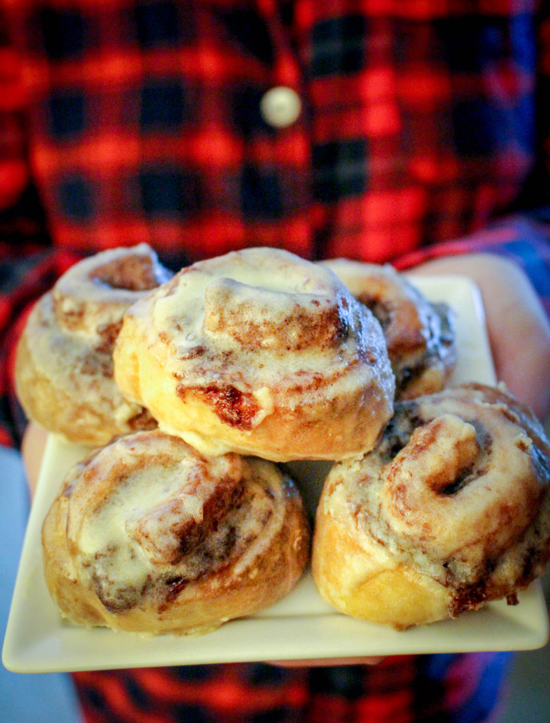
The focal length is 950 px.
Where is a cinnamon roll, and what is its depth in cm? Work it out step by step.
Pixel: (257, 358)
Edge pixels: (121, 333), (392, 387)
Span in pixels = √((392 − 121)² + (387 − 333)²) = 276 px
True span ≈ 8.2 cm
Distance from the camera = focal length × true span ÷ span in pixels = 950 × 8.2 ÷ 276 = 28.2 cm
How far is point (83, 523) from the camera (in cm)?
29.5
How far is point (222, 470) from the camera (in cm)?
29.4
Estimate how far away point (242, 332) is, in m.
0.278
